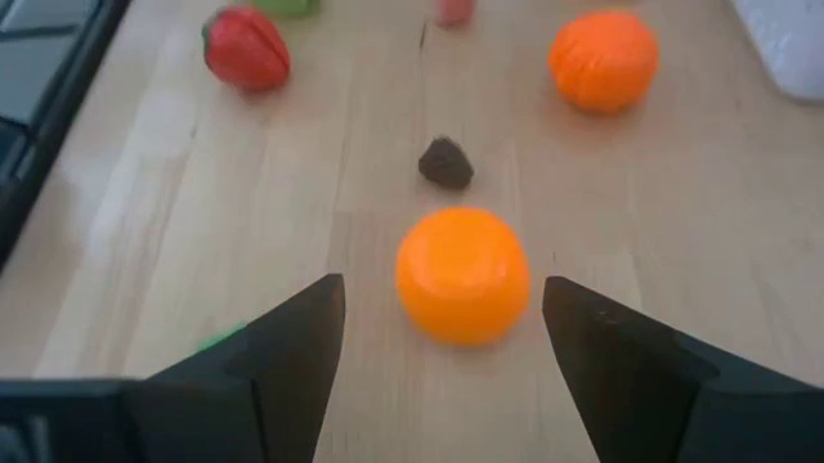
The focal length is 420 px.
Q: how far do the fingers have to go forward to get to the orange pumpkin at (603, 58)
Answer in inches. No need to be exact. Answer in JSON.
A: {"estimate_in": 5}
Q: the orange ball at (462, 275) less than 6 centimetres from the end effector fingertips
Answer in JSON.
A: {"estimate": true}
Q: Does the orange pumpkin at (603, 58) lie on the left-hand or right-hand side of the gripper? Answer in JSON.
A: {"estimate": "right"}
